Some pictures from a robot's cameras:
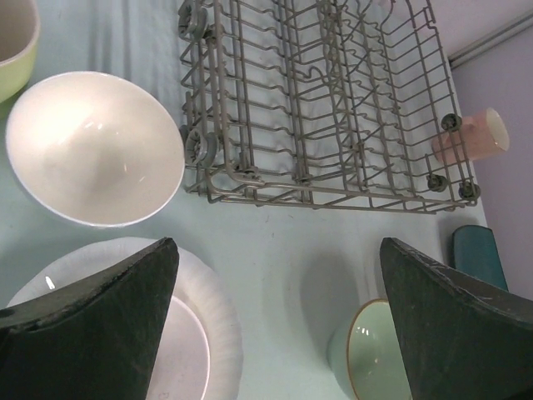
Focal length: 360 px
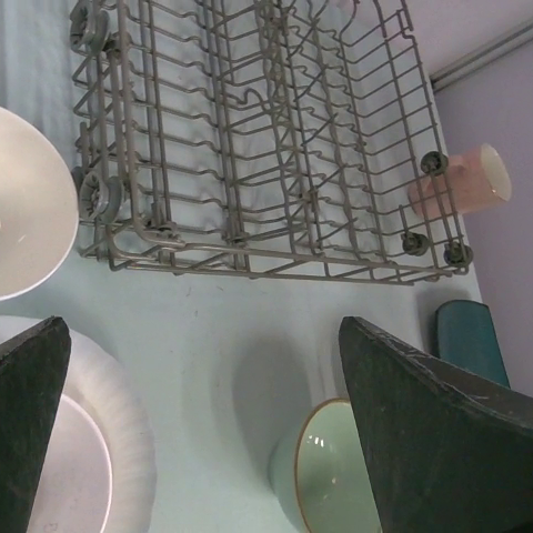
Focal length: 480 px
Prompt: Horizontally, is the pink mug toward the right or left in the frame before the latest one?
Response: right

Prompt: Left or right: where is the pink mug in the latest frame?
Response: right

